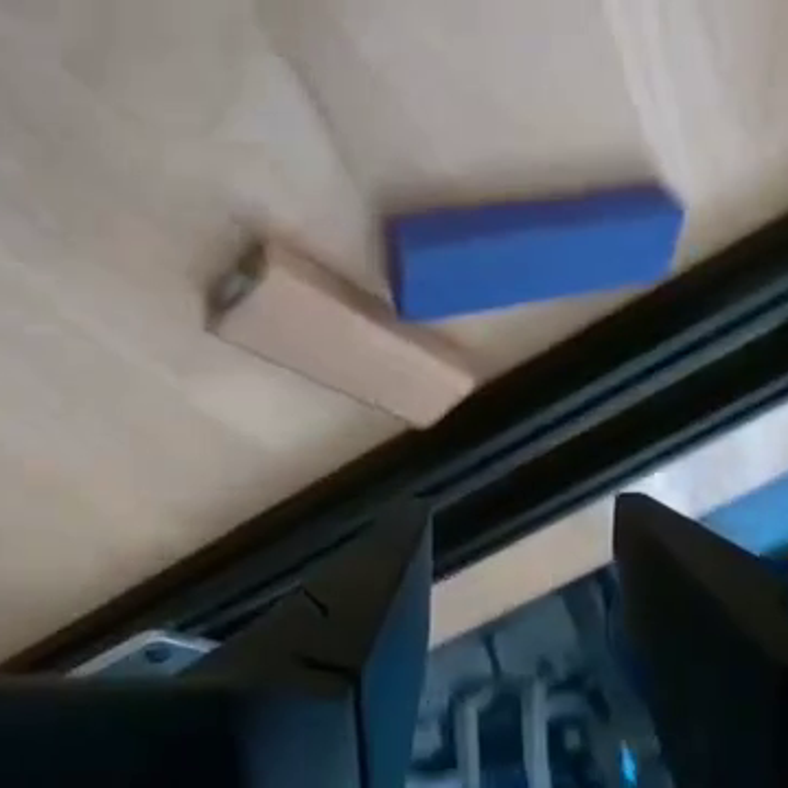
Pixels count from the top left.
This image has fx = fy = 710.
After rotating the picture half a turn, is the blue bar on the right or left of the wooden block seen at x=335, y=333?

left

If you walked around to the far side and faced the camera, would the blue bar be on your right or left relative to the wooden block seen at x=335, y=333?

left

